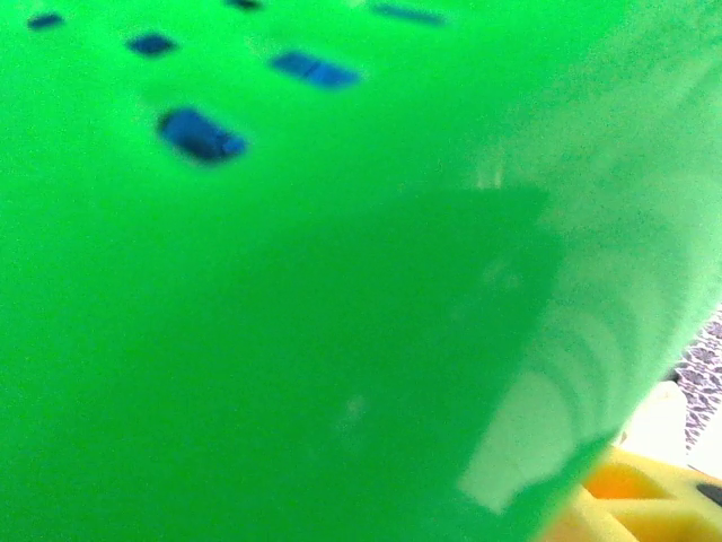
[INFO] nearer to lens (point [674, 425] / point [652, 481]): point [652, 481]
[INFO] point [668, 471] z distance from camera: 67 mm
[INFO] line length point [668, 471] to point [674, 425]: 542 mm
